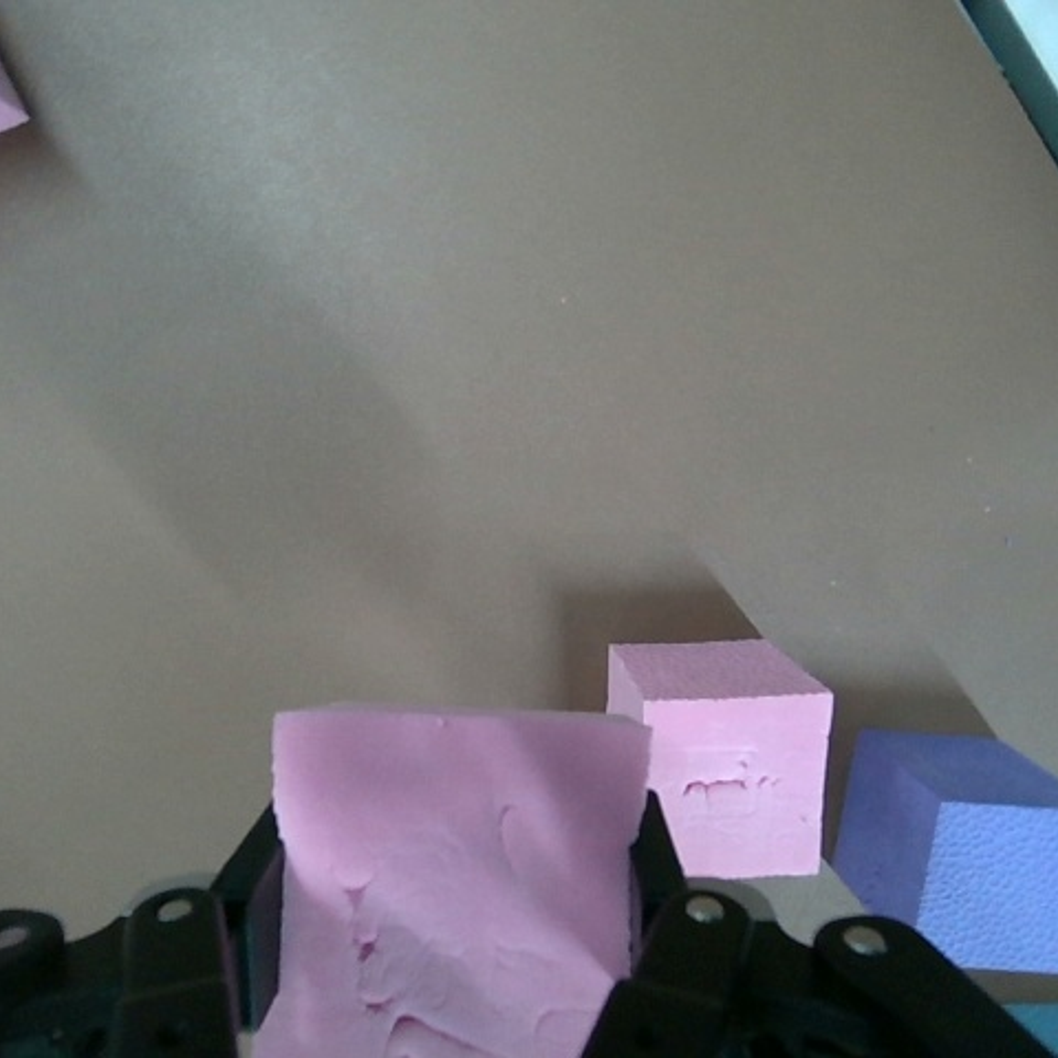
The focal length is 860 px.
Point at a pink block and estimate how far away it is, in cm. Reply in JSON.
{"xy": [739, 717], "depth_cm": 26.5}
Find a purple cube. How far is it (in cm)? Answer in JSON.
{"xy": [964, 843], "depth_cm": 27.7}
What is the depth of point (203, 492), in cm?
30.0
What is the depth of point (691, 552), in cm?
31.6
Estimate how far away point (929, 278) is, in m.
0.305
